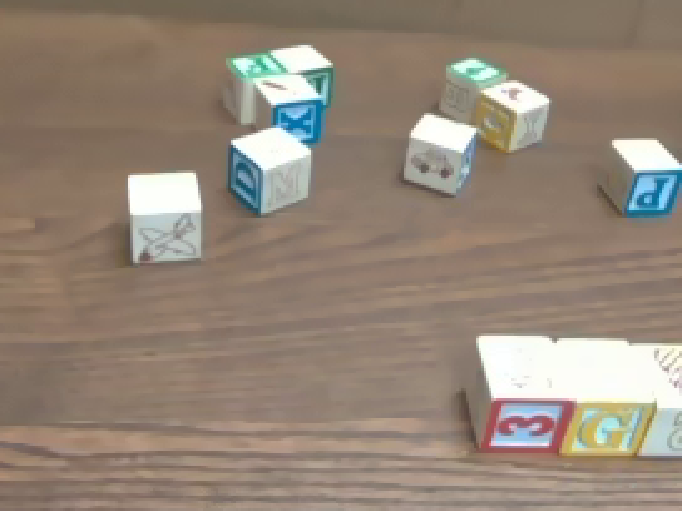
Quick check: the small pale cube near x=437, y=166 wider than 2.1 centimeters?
yes

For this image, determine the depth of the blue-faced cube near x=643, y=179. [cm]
43.4 centimeters

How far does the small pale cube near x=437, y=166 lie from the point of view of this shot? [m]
0.440 meters

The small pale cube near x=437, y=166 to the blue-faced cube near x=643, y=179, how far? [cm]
11.0 centimeters

